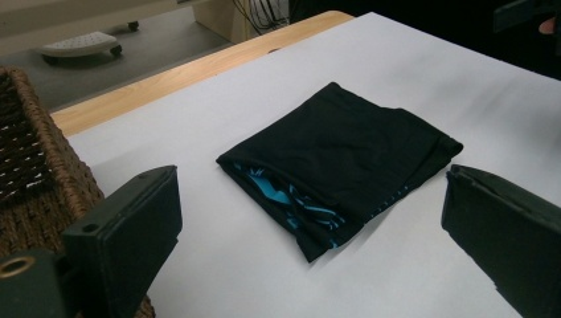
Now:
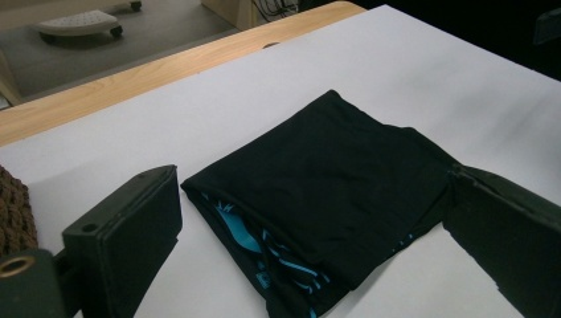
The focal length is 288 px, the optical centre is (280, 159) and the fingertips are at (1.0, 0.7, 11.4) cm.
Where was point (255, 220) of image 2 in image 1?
[283, 178]
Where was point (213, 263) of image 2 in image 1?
[249, 215]
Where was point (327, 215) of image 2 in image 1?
[339, 173]
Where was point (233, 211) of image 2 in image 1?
[263, 174]
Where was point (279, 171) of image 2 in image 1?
[297, 145]
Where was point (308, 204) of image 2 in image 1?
[323, 166]
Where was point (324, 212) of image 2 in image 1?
[336, 171]
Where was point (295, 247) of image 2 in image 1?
[317, 195]
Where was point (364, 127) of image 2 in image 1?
[362, 109]
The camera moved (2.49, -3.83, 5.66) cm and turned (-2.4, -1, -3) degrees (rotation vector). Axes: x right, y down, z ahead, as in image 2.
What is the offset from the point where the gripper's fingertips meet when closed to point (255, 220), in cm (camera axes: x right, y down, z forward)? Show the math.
In image 1: (283, 178)
Lens distortion: small
With the camera's turn undone = (283, 178) rotated by (2.4, 1, 3) degrees = (287, 166)
Shift in y = 166 − 220 = -54 px
Pixels from centre = 166 − 159 = 7 px
Depth = (focal length × move down − pixels from centre × move ahead) ÷ shift = (288 × (-3.83) − 7 × 5.66) ÷ (-54) = (-1103.04 − 39.62) ÷ (-54) = -1142.66 ÷ (-54) = 21.2 cm
Right of the camera = (x − centre x) × depth ÷ focal length = (255 − 280) × 21.2 ÷ 288 = -1.8 cm
Down from the camera = (y − centre y) × depth ÷ focal length = (220 − 159) × 21.2 ÷ 288 = 4.5 cm
From the fingertips = (right, down, depth) − fingertips = (-1.8, 4.5, 21.2) − (1.0, 0.7, 11.4) = (-2.8, 3.8, 9.8) cm
Is that point where the fingertips would close? no
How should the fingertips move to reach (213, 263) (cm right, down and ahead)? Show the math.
In image 1: (249, 215)
Lens distortion: small
With the camera's turn undone = (249, 215) rotated by (2.4, 1, 3) degrees = (252, 201)
Shift in y = 201 − 263 = -62 px
Pixels from centre = 201 − 159 = 42 px
Depth = (focal length × move down − pixels from centre × move ahead) ÷ shift = (288 × (-3.83) − 42 × 5.66) ÷ (-62) = (-1103.04 − 237.72) ÷ (-62) = -1340.76 ÷ (-62) = 21.6 cm
Right of the camera = (x − centre x) × depth ÷ focal length = (213 − 280) × 21.6 ÷ 288 = -5.0 cm
Down from the camera = (y − centre y) × depth ÷ focal length = (263 − 159) × 21.6 ÷ 288 = 7.8 cm
From the fingertips = (right, down, depth) − fingertips = (-5.0, 7.8, 21.6) − (1.0, 0.7, 11.4) = (-6.0, 7.1, 10.2) cm
Is that point where the fingertips would close? no
